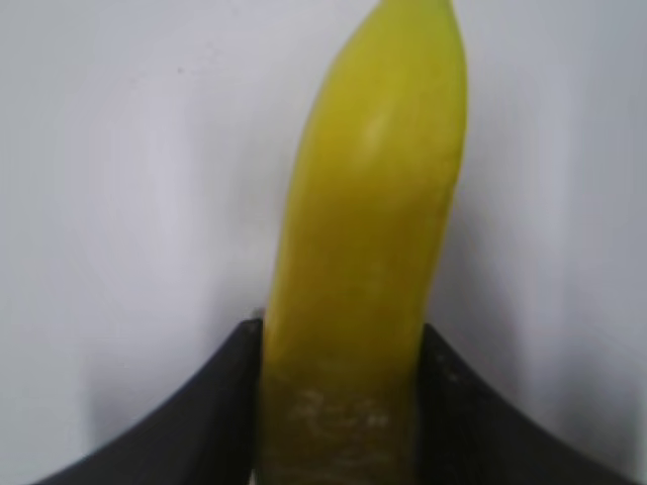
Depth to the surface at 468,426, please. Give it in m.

0.078 meters

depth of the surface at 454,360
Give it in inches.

3.9 inches

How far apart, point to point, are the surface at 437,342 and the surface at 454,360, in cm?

0.9 centimeters

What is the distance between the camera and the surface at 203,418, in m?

0.078 meters

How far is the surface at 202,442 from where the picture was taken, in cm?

7.2 centimeters

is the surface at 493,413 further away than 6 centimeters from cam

yes

